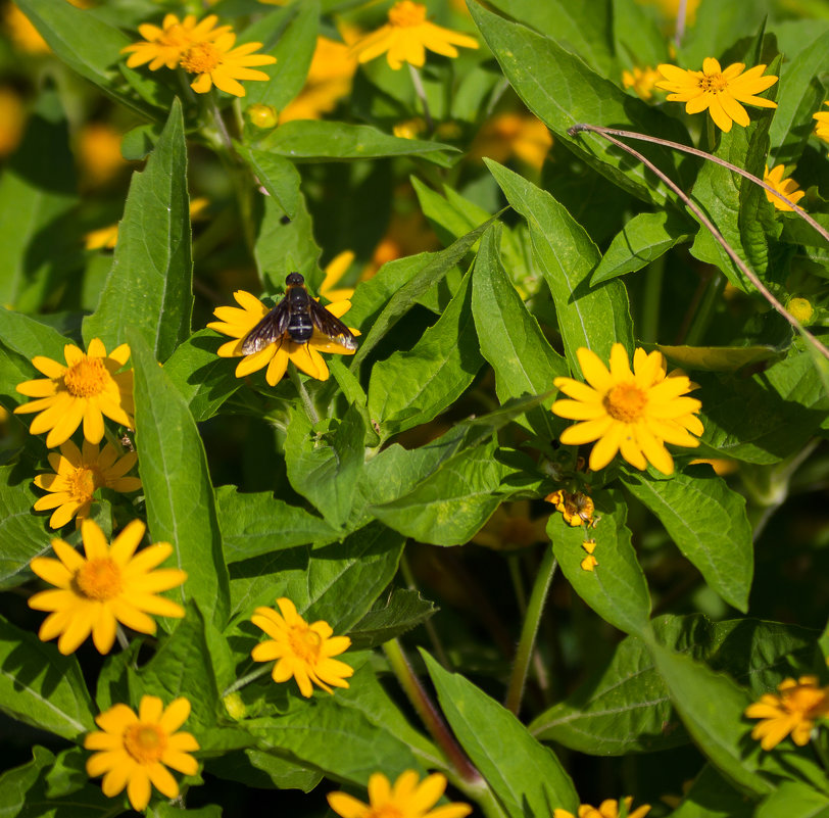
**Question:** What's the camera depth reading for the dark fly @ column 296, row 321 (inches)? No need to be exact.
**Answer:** 9

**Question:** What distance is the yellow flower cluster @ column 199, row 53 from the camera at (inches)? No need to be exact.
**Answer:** 11

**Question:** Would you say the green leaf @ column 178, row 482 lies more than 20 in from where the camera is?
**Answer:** No

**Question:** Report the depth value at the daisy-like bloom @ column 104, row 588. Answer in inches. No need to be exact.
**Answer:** 9

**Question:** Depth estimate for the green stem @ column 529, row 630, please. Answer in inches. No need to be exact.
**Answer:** 10

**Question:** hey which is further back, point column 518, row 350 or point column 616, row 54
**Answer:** point column 616, row 54

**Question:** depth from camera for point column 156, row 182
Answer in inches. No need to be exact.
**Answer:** 10

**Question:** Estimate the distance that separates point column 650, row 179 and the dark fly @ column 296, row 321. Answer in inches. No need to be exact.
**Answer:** 3

